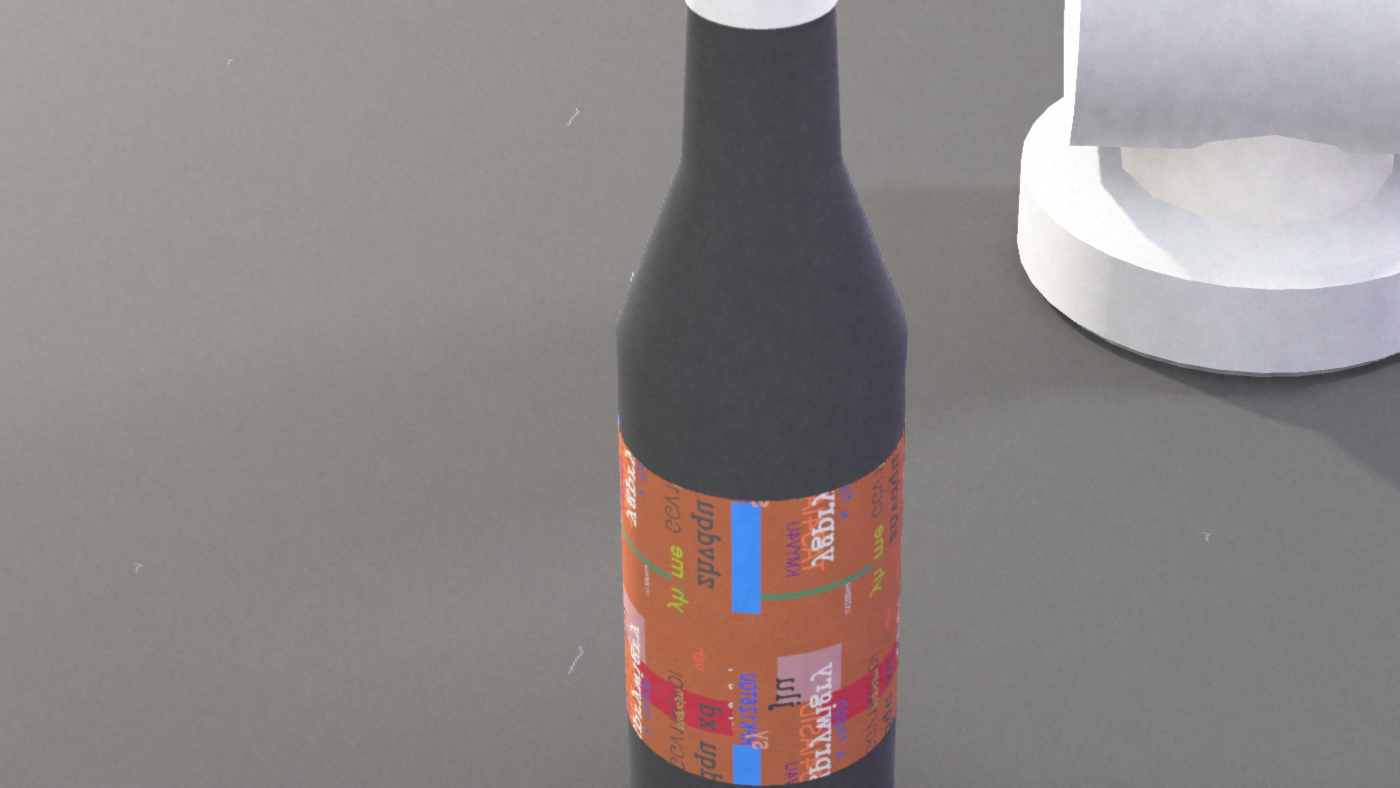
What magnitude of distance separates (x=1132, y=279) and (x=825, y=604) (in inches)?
9.81

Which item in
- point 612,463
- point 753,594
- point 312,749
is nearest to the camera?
point 753,594

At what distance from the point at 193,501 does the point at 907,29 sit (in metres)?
0.332

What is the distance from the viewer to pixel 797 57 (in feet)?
2.038

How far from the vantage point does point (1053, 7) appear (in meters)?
1.087

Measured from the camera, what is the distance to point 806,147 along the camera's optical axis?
0.632 metres

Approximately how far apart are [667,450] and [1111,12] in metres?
0.255

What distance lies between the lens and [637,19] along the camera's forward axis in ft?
3.554

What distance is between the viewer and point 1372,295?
88.7 cm

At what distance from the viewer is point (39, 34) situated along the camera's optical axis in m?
1.079

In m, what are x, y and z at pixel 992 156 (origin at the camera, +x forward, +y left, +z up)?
(1.005, -0.090, 0.073)

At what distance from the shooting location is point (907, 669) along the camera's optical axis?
796mm

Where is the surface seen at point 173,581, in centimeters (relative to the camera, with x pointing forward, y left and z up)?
(82.9, 13.4, -4.8)

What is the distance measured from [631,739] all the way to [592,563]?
11.7cm

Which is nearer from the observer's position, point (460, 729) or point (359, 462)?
point (460, 729)

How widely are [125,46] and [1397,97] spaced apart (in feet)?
1.404

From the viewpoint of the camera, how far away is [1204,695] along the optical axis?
2.580 ft

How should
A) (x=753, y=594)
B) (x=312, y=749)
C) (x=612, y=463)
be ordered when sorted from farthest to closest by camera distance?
(x=612, y=463), (x=312, y=749), (x=753, y=594)

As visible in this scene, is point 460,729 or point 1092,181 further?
point 1092,181

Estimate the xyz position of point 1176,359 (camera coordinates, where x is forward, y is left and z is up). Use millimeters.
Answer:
(900, -132, 10)

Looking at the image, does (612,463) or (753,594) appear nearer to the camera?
(753,594)

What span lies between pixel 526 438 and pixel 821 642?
8.48 inches

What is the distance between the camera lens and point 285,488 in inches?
33.94
